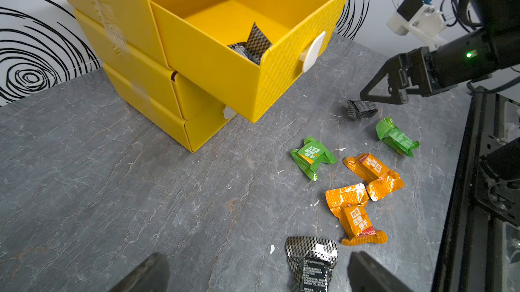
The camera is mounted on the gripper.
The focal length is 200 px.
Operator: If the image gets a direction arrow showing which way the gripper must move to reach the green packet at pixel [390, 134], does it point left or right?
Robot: Right.
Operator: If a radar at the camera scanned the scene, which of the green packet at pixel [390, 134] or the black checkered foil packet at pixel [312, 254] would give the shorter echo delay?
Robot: The black checkered foil packet.
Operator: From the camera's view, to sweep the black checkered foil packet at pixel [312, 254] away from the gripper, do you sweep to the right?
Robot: Yes.
